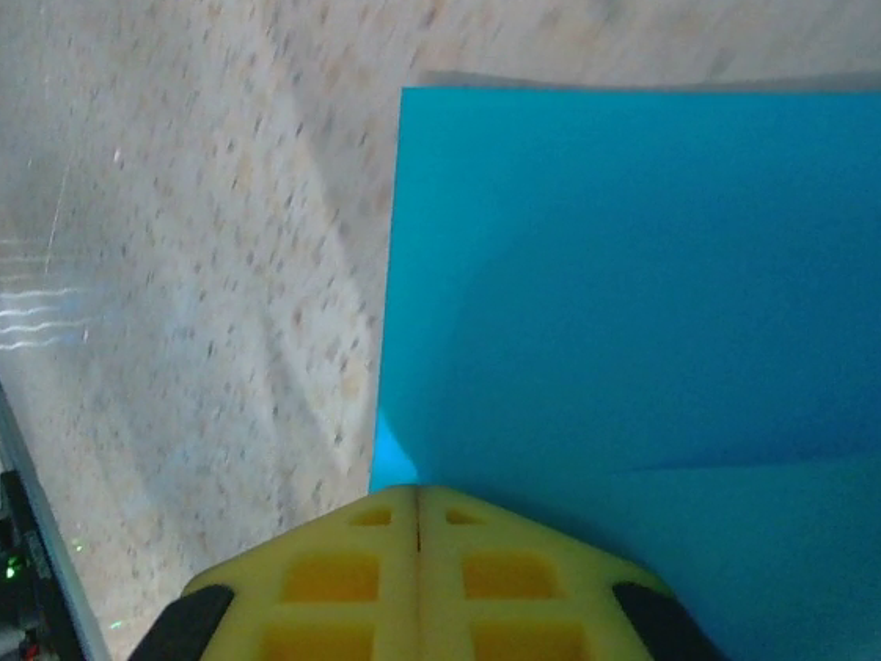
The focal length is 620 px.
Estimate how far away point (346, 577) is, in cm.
7.3
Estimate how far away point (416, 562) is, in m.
0.068
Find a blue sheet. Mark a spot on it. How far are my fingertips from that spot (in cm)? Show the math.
Where the fingertips would meet: at (421, 518), depth: about 9.3 cm
Blue sheet: at (649, 338), depth: about 6.5 cm
Ahead = object depth - fingertip depth = 6.5 - 9.3 = -2.8 cm
Right of the fingertips: about 2.4 cm
Down from the fingertips: about -3.0 cm
Straight-line distance = sqrt(ahead^2 + right^2 + down^2) = sqrt((-2.8)^2 + 2.4^2 + (-3.0)^2) = 4.8 cm
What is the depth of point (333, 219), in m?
0.114
